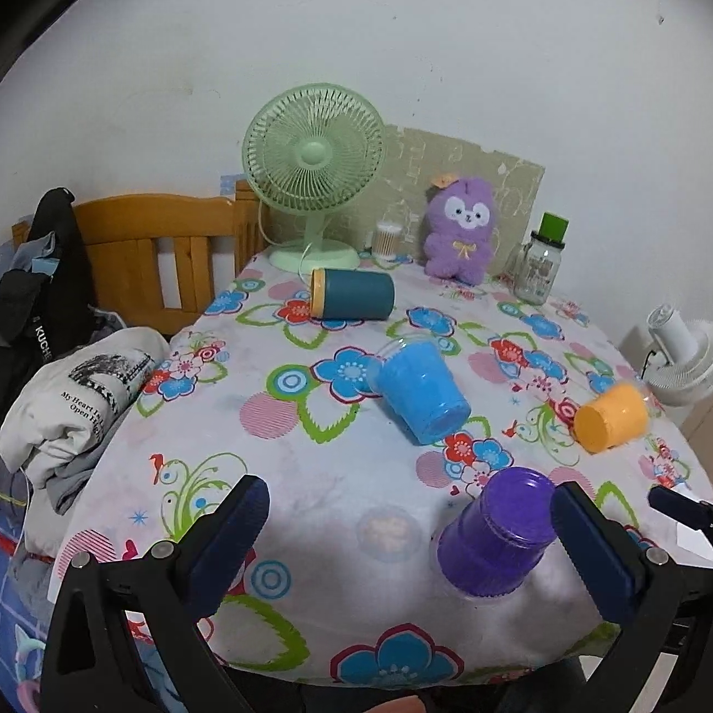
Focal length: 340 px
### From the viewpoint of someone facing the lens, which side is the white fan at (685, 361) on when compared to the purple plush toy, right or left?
left

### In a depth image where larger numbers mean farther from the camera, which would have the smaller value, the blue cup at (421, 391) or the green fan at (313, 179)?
the blue cup

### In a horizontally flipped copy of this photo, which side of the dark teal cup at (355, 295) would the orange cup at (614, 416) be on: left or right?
left

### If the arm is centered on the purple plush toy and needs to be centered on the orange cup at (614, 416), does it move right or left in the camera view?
right

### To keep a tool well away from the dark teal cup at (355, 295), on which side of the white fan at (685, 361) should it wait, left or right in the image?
right

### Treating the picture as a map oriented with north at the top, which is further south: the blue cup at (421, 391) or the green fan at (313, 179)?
the blue cup

